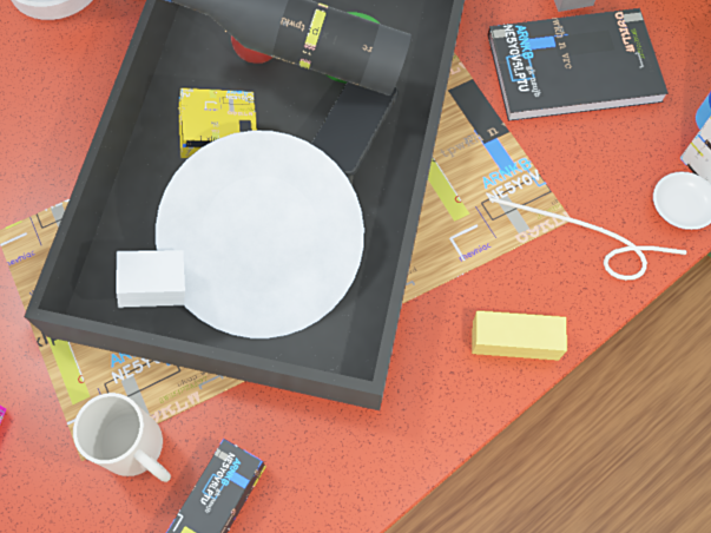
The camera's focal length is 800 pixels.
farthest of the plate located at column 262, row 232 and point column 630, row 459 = Point column 630, row 459.
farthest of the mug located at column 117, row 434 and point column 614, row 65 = Point column 614, row 65.
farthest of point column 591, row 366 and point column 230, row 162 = Point column 591, row 366.
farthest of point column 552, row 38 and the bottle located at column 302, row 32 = Point column 552, row 38.
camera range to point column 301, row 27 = 928 mm.
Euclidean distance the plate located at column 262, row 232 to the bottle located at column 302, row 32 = 237 mm.
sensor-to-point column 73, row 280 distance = 944 mm.
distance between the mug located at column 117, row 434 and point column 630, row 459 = 982 mm.
